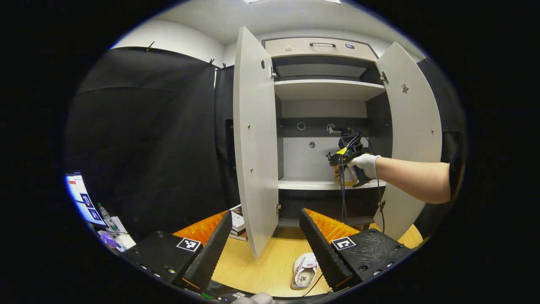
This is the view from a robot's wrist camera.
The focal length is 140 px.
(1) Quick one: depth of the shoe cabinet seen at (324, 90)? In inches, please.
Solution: 18.0 inches or so.
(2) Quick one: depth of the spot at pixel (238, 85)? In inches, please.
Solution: 8.2 inches or so.
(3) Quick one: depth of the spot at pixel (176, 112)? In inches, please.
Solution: 26.0 inches or so.
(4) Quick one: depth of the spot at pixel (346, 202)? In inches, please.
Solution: 22.6 inches or so.
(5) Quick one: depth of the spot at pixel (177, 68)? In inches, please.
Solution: 21.5 inches or so.
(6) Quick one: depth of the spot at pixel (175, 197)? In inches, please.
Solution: 26.3 inches or so.
